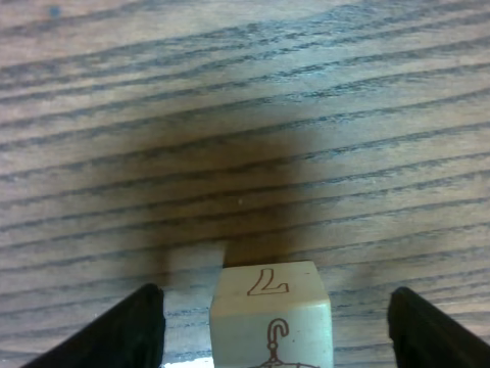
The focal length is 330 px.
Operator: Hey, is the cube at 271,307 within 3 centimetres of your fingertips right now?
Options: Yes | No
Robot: Yes
